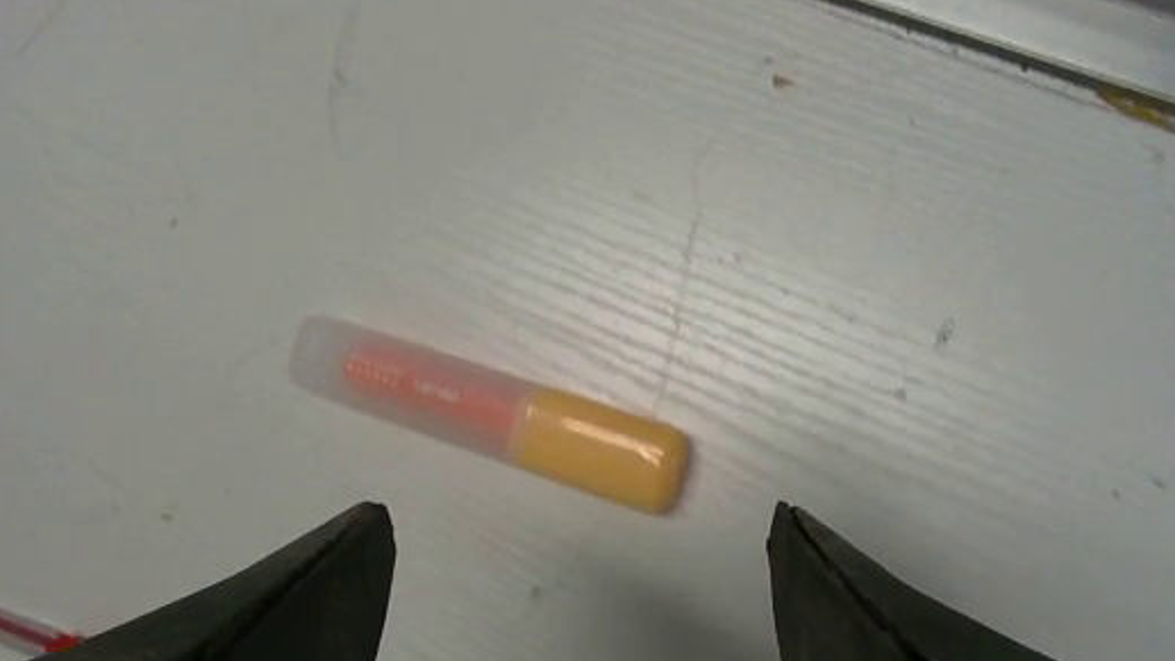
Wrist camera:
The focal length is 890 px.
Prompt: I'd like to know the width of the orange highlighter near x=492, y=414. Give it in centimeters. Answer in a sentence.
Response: It measures about 2.4 centimetres.

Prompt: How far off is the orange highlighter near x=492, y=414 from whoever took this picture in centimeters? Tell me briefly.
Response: Depth: 24.5 centimetres.

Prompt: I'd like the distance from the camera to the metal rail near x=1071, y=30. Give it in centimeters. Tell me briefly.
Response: Somewhere near 23.5 centimetres.

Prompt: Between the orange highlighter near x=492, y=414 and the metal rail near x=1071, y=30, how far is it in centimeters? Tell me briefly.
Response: 18.6 centimetres or so.

